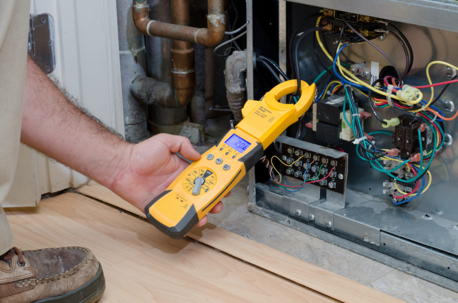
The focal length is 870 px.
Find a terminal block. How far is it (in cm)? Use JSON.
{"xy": [315, 164], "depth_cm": 168.6}
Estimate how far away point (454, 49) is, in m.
1.512
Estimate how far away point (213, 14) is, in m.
1.820
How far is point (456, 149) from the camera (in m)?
1.573
